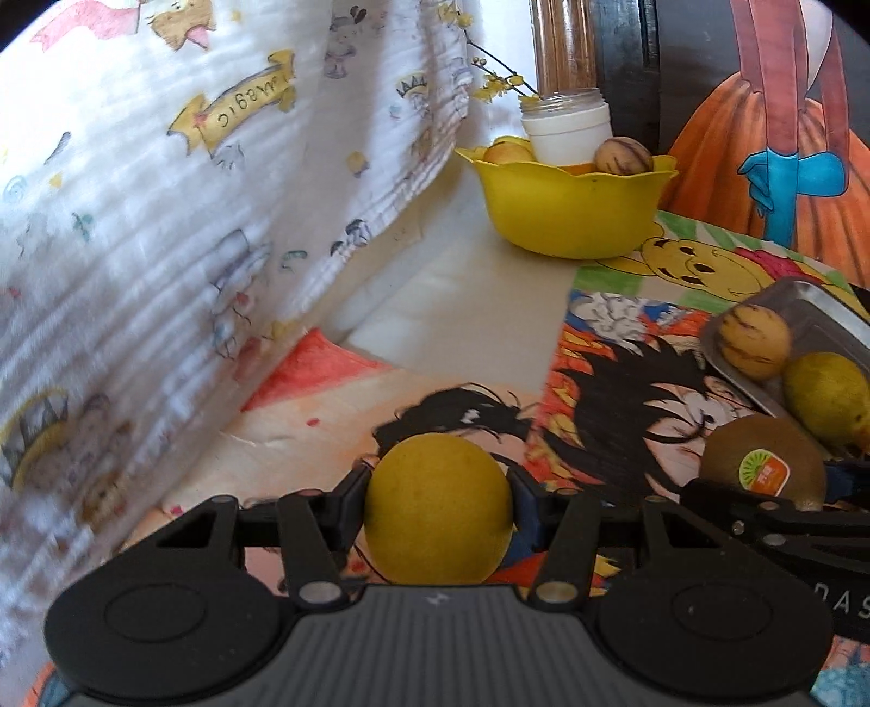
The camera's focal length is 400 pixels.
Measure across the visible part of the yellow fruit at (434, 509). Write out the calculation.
Physical size ≈ 4.7 cm
Opposite edges: (365, 509), (511, 509)
Size in the image = 511 - 365 = 146 px
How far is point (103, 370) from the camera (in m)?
0.099
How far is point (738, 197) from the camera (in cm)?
53.4
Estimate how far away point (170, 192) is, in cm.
10.4
